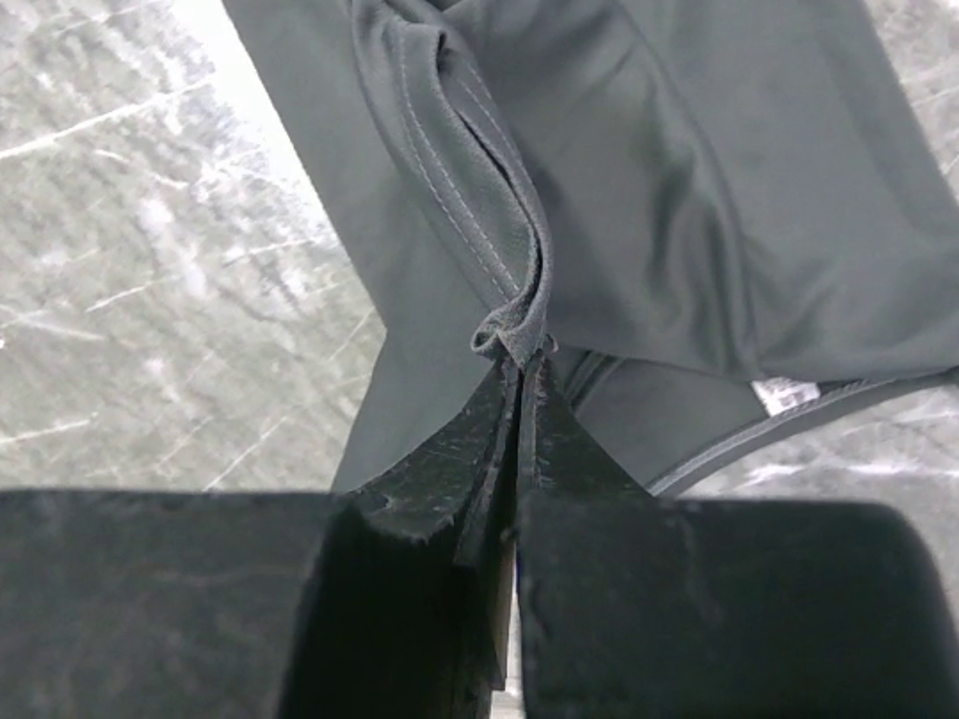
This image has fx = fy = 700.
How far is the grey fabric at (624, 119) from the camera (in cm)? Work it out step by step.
Actual size ≈ 22.5 cm
Edges: (326, 204), (879, 48)
Apparent size = √((879 - 326)² + (204 - 48)²) = 575 px
Distance = focal length × actual size / apparent size = 700 × 22.5 / 575 = 27.4 cm
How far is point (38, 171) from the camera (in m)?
0.309
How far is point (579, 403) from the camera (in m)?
0.284
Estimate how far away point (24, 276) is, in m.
0.314
